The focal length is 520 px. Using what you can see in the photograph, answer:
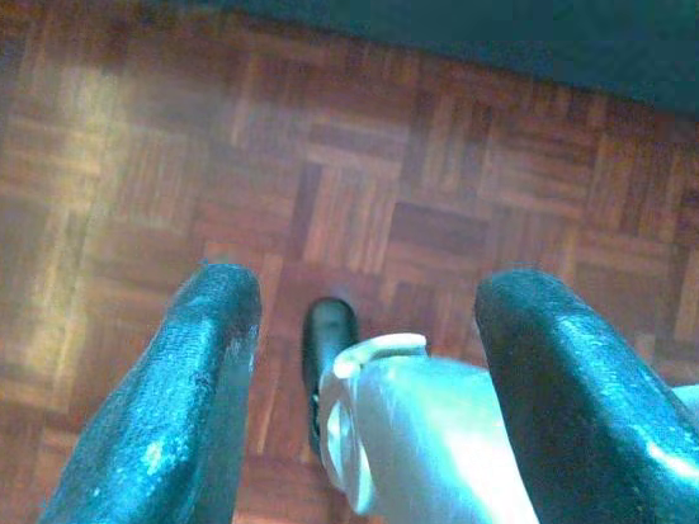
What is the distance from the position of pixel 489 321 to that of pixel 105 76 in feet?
2.239

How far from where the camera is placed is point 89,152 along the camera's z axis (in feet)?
2.092

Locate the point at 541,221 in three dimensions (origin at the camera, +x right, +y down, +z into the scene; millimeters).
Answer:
(256, -54, 685)

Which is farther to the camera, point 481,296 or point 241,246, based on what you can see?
point 241,246

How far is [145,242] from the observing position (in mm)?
644

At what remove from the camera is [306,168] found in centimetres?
65.9

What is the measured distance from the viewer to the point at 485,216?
679 mm

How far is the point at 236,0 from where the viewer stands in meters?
0.603

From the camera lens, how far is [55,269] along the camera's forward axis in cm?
63.4

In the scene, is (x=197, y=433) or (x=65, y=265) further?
(x=65, y=265)

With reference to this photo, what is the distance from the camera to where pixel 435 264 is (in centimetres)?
67.5

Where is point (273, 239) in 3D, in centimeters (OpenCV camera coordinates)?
(-9.8, -2.9, 65.6)

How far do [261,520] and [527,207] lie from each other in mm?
538

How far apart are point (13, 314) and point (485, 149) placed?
0.643 meters

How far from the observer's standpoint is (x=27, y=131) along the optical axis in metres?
0.629

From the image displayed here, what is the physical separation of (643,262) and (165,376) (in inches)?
29.97

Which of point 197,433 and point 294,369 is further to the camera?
point 294,369
